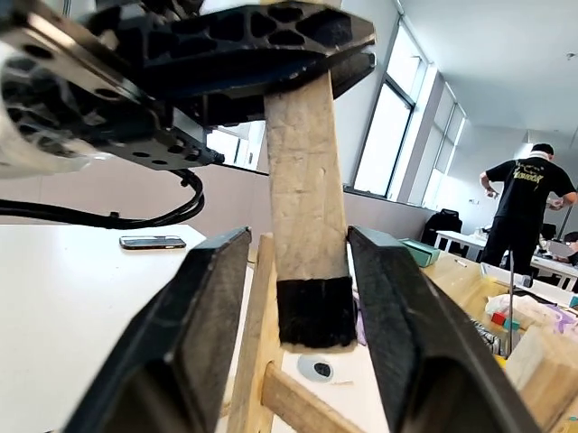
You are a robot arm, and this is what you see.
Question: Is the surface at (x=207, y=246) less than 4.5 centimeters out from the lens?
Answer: no

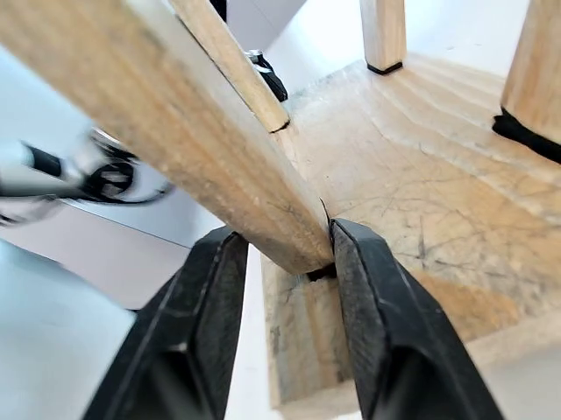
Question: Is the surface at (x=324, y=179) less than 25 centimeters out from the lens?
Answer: yes

